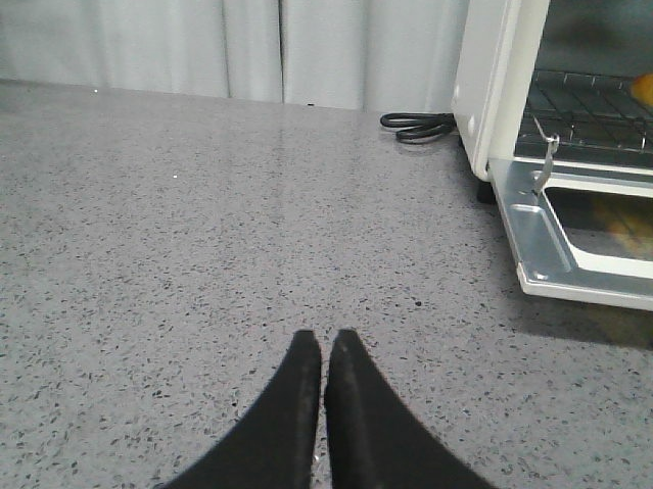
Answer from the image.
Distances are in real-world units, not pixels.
The distance separating point (105, 84) and point (387, 300) is roughly 56.9 cm.
Seen from the camera, point (80, 294) lies at a depth of 27.6 cm.
By my estimate, point (126, 227) is 34.4 cm from the camera.
Looking through the camera, point (105, 84) is about 67.6 cm away.
Relative to the camera, point (363, 472) sits at a depth of 6.5 cm.
The 3D distance between point (492, 326) and point (80, 294) comes to 22.1 cm.
